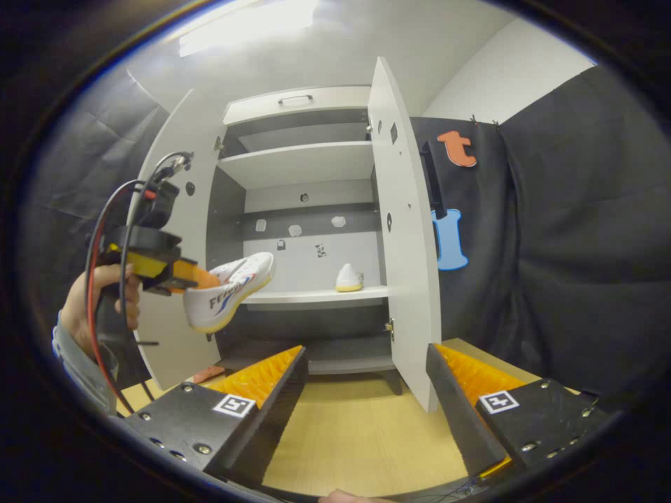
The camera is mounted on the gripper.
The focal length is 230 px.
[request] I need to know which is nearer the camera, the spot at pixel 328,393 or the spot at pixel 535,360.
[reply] The spot at pixel 328,393
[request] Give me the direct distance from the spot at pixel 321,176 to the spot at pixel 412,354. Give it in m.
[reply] 0.709 meters
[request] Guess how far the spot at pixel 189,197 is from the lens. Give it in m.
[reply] 0.452 meters
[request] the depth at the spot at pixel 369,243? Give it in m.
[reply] 0.789 meters
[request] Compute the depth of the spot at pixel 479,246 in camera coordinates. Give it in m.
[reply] 0.864 meters
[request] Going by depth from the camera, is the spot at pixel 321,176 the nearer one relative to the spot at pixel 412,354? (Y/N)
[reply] N
